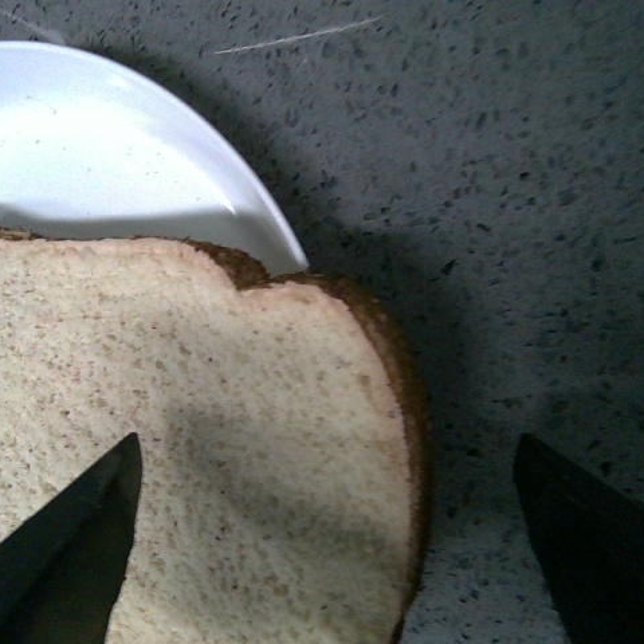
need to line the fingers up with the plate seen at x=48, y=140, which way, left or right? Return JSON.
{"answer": "left"}

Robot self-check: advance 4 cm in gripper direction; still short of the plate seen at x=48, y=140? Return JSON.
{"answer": true}

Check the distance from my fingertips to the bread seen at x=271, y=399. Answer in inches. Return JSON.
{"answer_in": 0.5}

